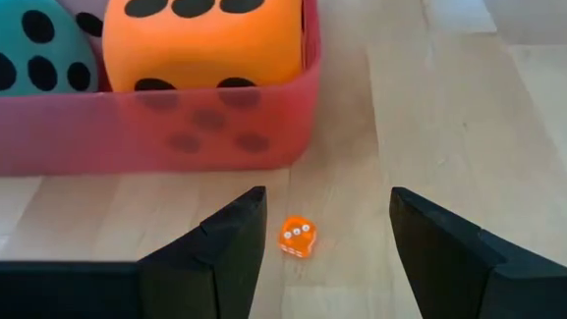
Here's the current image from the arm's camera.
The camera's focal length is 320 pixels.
> For the tool to point directly at the blue die at pixel (36, 59), does it move up or down in the camera picture?
up
> Would a 10 centimetres advance of the TCP along its approach vector fall short of the blue die at pixel (36, 59)? True or false?
false
> What's the horizontal offset of the blue die at pixel (36, 59) from the tool tip in this view?
left by 14.2 centimetres
